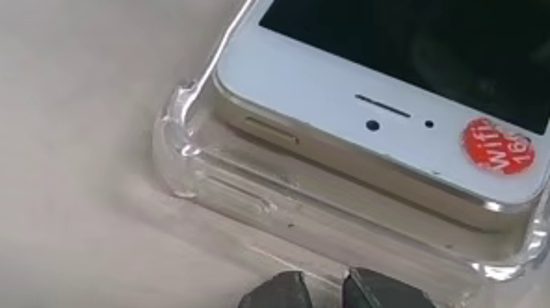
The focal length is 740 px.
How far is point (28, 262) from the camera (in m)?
0.102
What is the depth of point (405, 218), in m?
0.104
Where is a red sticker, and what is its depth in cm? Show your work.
Position in the image: (495, 151)
Edges: (465, 133), (529, 166)
Apparent span = sqrt((529 - 465)^2 + (166 - 133)^2) = 72 px
Physical span: about 1.0 cm
Distance = focal length * physical span / apparent span = 740 * 1.0 / 72 = 10.3 cm
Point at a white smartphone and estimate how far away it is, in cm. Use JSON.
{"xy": [413, 51], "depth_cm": 11.8}
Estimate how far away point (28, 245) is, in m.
0.103
